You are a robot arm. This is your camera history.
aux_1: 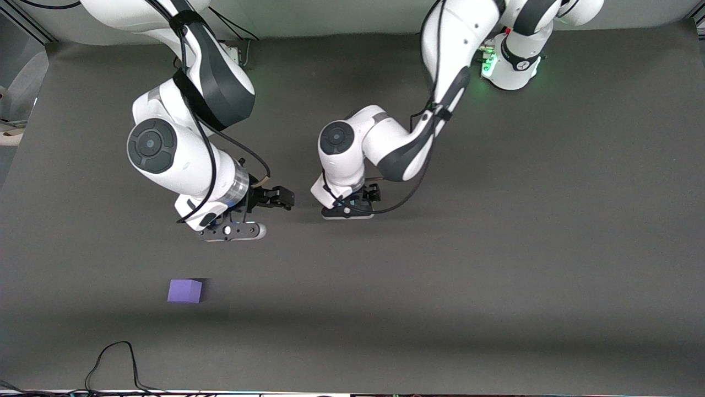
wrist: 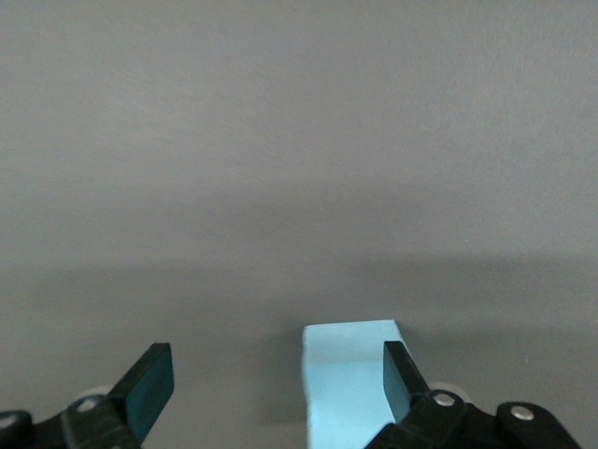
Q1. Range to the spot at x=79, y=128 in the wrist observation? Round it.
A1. Estimated at 10 in.

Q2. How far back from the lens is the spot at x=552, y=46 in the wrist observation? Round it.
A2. Its depth is about 9 in.

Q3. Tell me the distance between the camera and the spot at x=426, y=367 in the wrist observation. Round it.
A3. 10 in, roughly.

